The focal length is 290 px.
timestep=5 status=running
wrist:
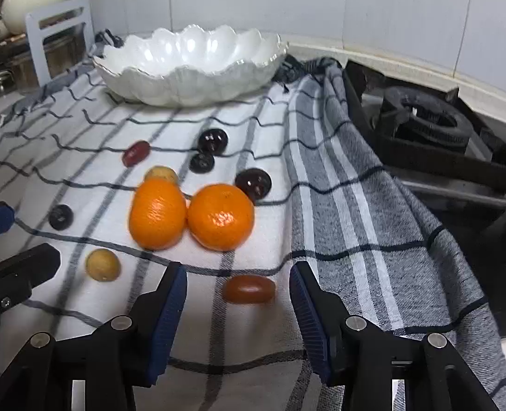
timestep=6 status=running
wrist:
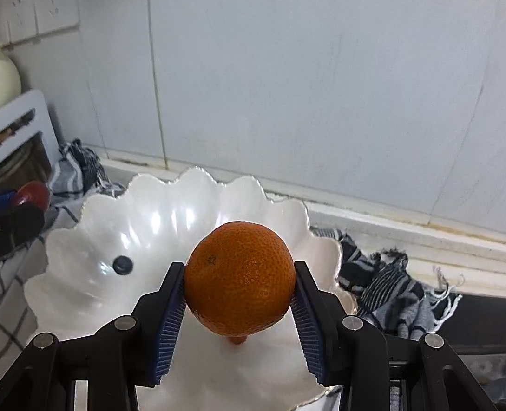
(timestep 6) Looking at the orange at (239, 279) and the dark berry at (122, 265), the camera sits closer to the orange.
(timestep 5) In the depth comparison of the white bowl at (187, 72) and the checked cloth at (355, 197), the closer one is the checked cloth.
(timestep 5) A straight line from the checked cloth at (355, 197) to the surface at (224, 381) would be 15cm long.
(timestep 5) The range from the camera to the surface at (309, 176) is 23cm.
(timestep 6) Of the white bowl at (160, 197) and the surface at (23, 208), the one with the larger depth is the white bowl at (160, 197).
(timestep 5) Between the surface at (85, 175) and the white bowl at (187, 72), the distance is 14cm.
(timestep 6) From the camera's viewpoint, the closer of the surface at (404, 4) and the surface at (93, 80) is the surface at (404, 4).
